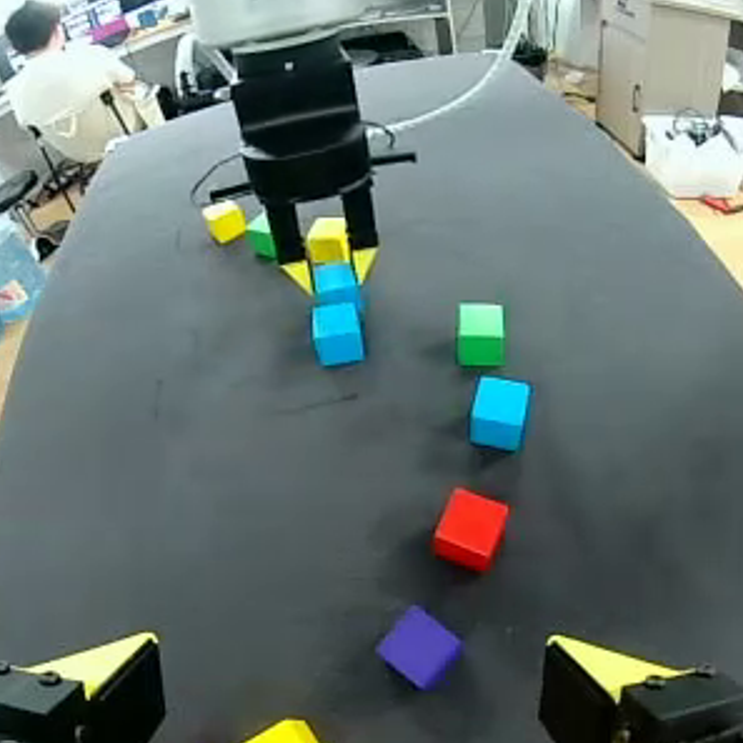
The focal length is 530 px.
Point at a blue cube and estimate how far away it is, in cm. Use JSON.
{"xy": [501, 404], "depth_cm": 29.7}
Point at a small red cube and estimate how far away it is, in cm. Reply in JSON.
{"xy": [471, 521], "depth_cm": 26.4}
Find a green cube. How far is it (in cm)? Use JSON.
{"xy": [479, 316], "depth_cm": 33.3}
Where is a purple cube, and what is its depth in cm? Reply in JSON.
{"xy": [416, 646], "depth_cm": 23.6}
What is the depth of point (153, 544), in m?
0.323
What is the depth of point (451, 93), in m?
0.596
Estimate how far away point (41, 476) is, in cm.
37.2
